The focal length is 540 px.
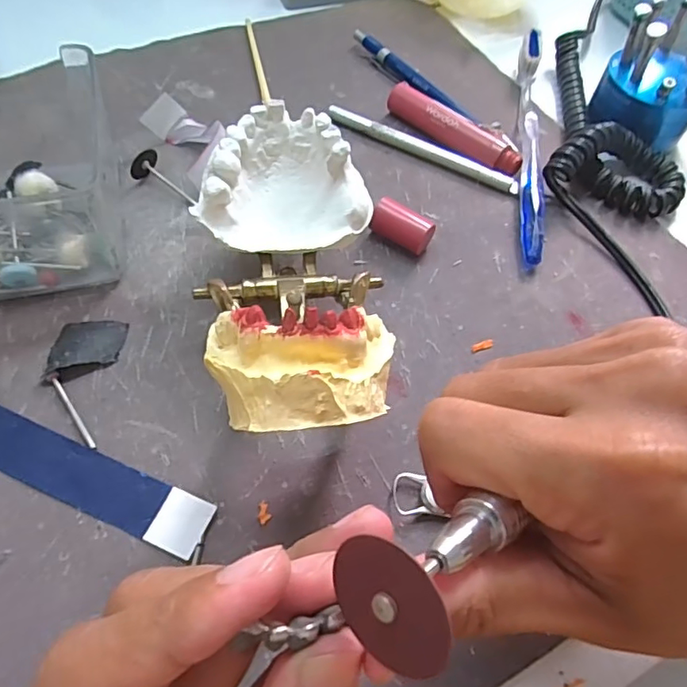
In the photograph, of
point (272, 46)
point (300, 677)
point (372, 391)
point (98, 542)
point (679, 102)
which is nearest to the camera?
point (300, 677)

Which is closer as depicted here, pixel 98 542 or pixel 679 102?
pixel 98 542

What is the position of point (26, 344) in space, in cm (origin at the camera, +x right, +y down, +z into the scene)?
(-13.6, 0.1, 23.3)

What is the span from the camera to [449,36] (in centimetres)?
38.0

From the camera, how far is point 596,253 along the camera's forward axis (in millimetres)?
282

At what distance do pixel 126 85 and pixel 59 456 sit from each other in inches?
9.09

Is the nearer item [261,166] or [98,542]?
[98,542]

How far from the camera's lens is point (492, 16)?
39.6 cm

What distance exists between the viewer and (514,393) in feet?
0.45

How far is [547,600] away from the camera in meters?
0.12

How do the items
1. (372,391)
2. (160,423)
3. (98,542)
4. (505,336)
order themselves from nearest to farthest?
1. (372,391)
2. (98,542)
3. (160,423)
4. (505,336)

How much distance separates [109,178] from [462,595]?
0.26 metres

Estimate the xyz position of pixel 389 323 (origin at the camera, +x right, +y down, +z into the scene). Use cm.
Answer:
(2.2, -0.9, 25.2)

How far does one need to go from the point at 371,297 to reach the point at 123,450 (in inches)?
5.01

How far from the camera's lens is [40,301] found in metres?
0.24

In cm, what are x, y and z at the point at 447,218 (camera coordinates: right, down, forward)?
(5.5, -6.7, 29.0)

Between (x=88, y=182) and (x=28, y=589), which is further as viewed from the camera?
(x=88, y=182)

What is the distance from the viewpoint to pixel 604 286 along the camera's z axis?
27.3 centimetres

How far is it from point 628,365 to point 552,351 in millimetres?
31

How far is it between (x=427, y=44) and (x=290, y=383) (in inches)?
12.68

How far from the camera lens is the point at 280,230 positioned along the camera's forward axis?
0.755ft

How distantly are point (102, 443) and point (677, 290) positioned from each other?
27.9cm

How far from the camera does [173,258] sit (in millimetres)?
263
